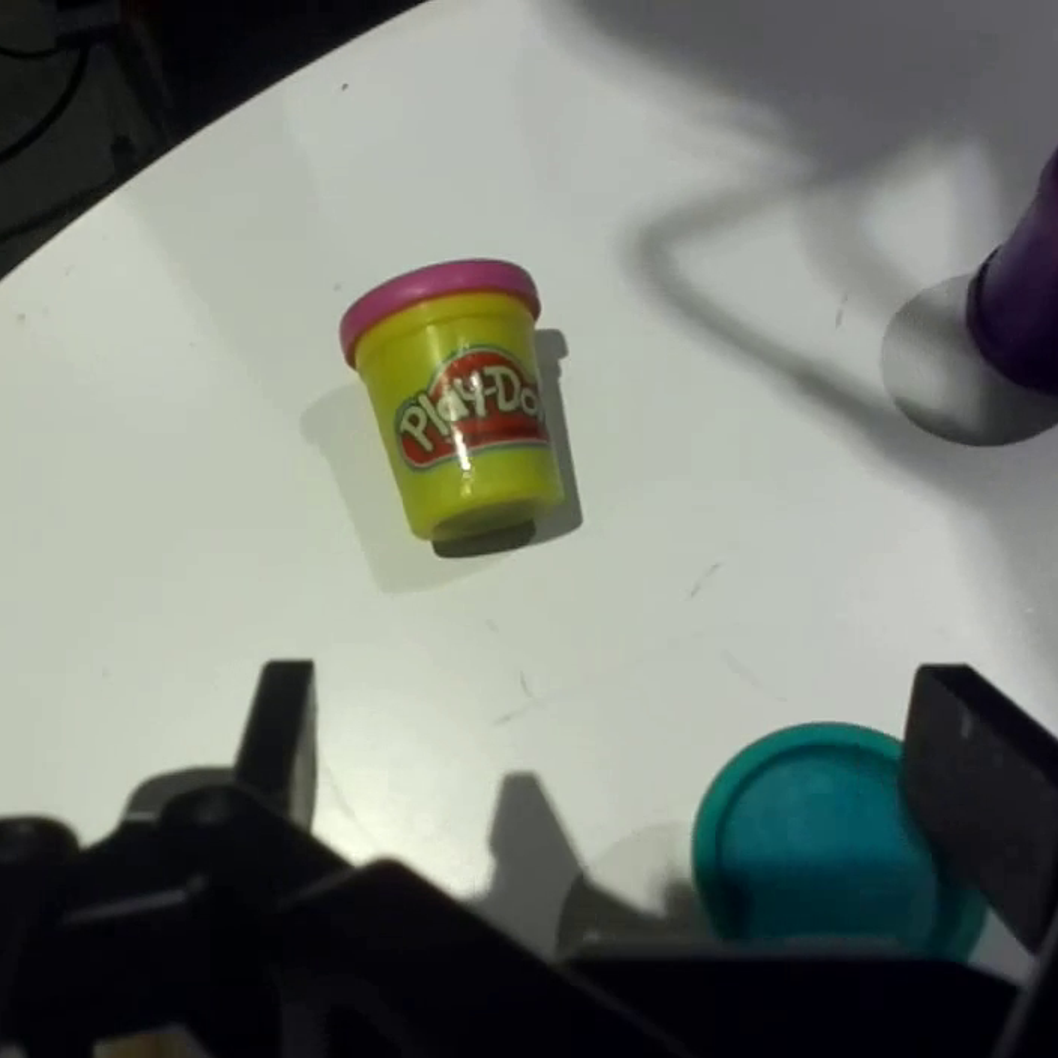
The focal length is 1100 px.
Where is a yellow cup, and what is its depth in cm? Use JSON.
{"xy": [439, 328], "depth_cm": 25.5}
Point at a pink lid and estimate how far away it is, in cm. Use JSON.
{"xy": [466, 275], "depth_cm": 25.5}
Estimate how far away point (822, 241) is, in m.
0.297
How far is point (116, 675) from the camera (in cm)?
29.1
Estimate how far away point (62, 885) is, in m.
0.102
